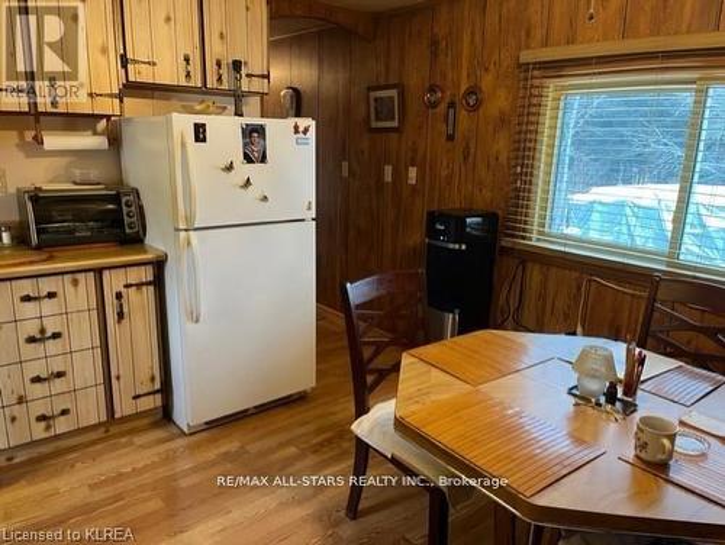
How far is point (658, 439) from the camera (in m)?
1.093
